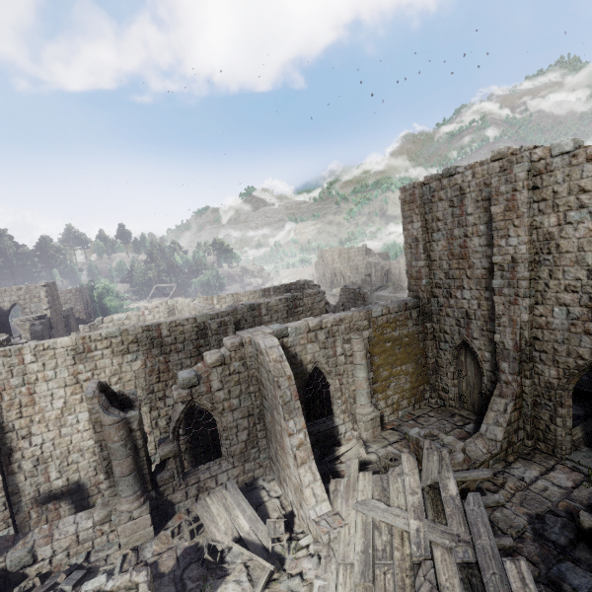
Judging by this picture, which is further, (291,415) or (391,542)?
(291,415)

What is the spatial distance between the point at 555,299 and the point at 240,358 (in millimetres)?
12040

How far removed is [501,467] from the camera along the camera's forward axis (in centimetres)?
1182

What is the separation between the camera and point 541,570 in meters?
7.96

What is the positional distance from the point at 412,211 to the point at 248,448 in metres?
13.8

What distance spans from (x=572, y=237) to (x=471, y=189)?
4.38 m

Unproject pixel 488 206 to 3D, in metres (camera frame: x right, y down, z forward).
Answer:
(8.06, -3.70, 13.07)

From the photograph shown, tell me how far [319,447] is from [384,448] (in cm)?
293

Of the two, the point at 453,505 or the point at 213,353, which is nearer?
the point at 453,505

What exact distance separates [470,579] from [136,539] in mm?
10110

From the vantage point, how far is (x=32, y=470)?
504 inches

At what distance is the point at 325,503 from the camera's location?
9713mm

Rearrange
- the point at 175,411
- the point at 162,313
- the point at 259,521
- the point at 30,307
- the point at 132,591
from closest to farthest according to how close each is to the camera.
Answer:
the point at 132,591, the point at 259,521, the point at 175,411, the point at 162,313, the point at 30,307

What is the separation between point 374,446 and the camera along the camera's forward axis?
1413 centimetres

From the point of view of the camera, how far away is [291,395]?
10.6m

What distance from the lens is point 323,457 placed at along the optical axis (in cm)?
1383

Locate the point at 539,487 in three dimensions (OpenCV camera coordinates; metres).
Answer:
(8.48, 6.70, 10.61)

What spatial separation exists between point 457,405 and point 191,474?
43.7 ft

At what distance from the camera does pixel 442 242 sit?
15388mm

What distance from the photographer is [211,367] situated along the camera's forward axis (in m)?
12.0

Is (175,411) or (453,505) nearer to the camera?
(453,505)

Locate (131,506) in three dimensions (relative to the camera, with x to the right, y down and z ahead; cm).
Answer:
(-545, 702, 1044)

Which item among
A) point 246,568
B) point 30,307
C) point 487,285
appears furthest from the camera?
point 30,307
